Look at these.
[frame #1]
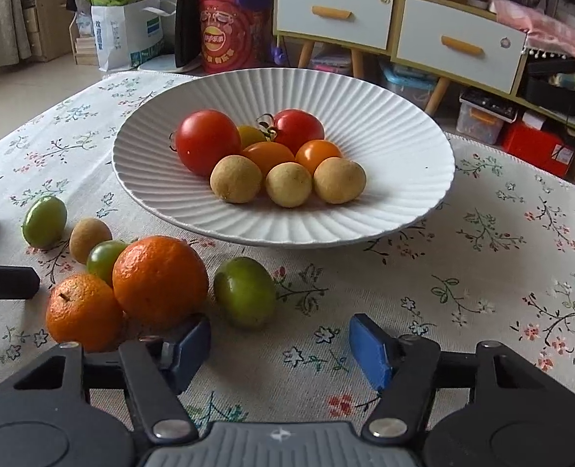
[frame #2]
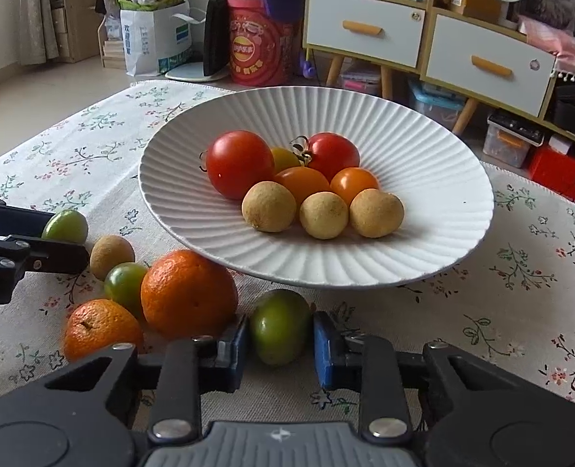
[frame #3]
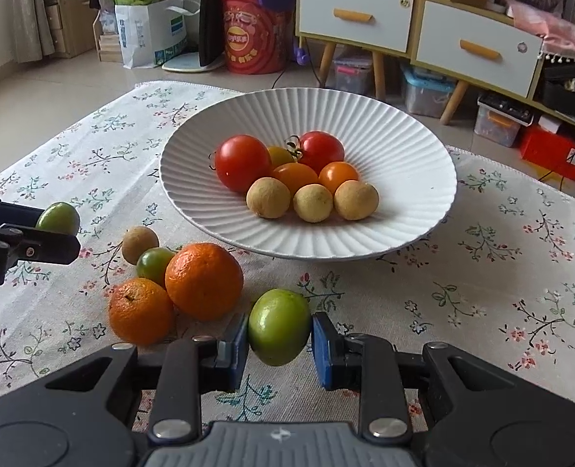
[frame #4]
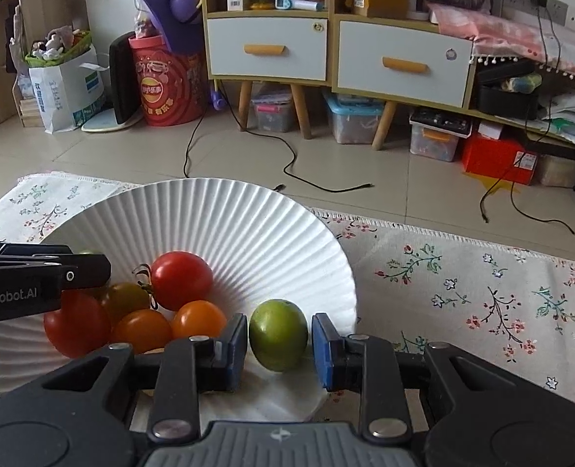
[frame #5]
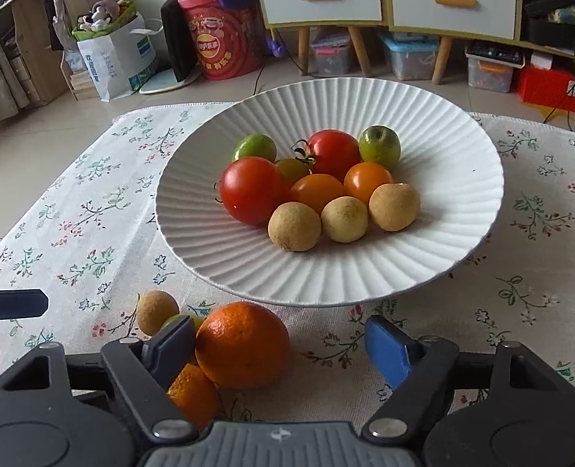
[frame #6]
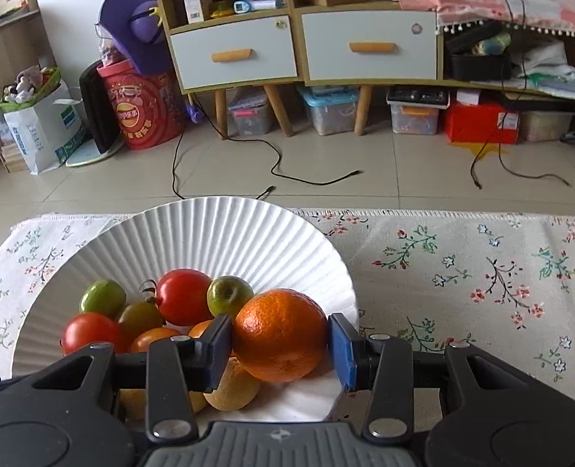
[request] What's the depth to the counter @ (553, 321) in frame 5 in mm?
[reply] 152 mm
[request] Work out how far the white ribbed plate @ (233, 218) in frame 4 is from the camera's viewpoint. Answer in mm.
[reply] 241 mm
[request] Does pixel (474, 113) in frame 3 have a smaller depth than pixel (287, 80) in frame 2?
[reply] yes
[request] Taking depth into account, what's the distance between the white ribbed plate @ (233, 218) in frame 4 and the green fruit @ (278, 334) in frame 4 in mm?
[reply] 128 mm
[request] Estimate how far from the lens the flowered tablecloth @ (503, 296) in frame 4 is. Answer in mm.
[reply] 224 mm
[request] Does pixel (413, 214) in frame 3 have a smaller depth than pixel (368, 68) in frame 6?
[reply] yes
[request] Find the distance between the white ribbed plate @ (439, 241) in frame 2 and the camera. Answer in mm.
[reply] 166 mm
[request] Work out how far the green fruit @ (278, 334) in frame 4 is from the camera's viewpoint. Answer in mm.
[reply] 127 mm
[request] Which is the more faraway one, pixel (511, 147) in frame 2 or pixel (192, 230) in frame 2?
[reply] pixel (511, 147) in frame 2
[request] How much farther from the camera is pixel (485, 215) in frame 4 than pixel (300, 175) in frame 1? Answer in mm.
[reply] 639 mm
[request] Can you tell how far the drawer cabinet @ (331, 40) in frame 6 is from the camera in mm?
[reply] 859 mm
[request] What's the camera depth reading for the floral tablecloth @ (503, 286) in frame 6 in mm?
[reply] 213 mm
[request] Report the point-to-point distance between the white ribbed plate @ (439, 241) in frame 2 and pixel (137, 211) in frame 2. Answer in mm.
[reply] 180 mm
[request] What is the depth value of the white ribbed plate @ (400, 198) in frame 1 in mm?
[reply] 182 mm
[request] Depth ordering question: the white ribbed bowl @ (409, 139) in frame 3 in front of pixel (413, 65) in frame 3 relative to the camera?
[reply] yes
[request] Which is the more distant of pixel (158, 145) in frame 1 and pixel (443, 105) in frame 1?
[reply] pixel (443, 105) in frame 1
